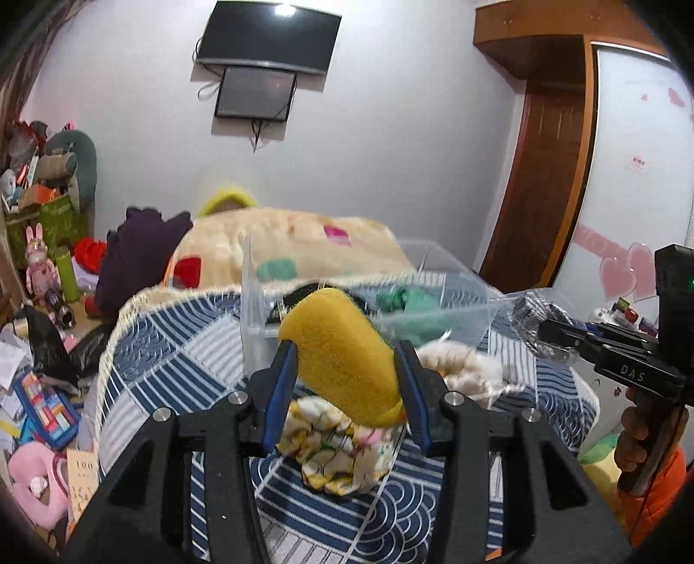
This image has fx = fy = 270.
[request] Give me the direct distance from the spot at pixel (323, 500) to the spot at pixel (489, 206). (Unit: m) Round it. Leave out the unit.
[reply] 2.52
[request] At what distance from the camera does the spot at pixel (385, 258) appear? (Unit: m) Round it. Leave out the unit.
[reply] 0.38
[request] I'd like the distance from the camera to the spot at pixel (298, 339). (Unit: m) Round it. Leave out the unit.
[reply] 0.12
